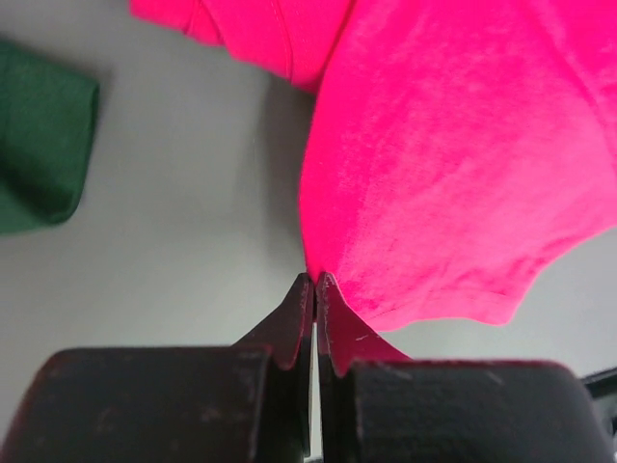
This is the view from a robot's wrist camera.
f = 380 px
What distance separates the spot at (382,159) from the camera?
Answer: 16.8cm.
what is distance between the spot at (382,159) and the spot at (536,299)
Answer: 17.6cm.
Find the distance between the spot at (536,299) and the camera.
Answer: 26.2cm.
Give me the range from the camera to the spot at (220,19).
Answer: 11.4cm.
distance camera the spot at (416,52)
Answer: 15.4cm.
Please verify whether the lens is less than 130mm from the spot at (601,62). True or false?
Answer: False.
